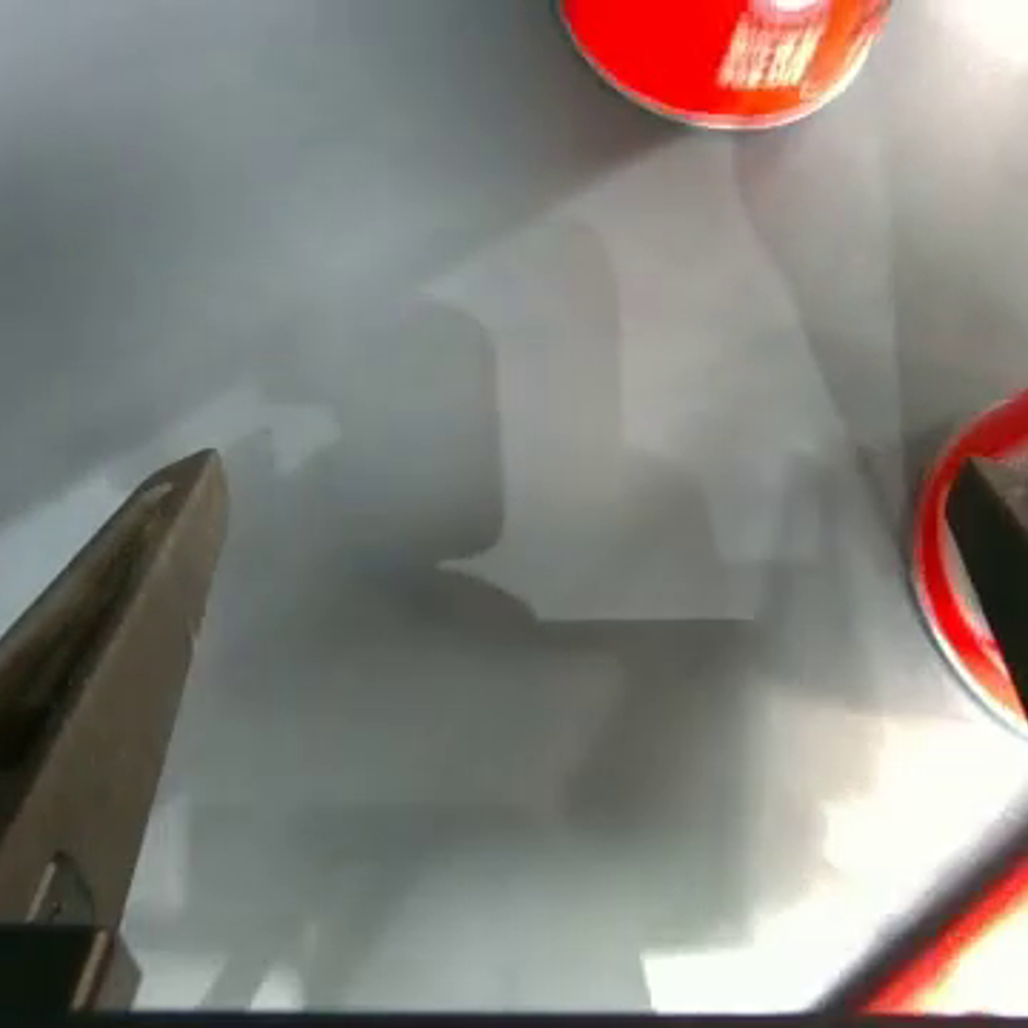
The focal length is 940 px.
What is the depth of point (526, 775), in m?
0.162
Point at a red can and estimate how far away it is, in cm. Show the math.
Position in the image: (726, 61)
Edge pixels: (592, 64), (860, 64)
Apparent size = 860 - 592 = 268 px
Real size ~ 5.5 cm
Depth = focal length * real size / apparent size = 940 * 5.5 / 268 = 19.3 cm
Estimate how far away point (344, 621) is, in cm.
16.7
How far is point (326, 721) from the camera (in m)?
0.162
